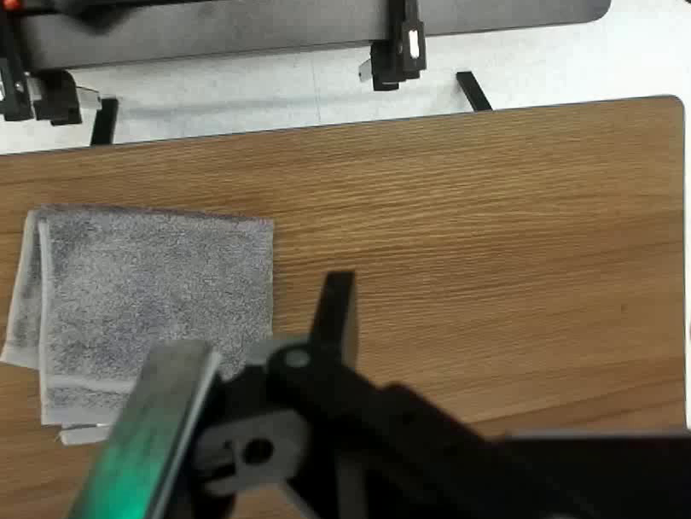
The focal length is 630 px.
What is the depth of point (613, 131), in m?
0.54
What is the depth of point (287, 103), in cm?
105.2
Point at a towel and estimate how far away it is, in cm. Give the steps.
Location: (140, 277)
Endpoints: (10, 310), (270, 330)
Size in the image = √((270 - 10)² + (330 - 310)²) = 261 px
True size ≈ 19.0 cm
Depth = focal length × true size / size in the image = 630 × 19.0 / 261 = 45.9 cm
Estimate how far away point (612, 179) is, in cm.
54.7
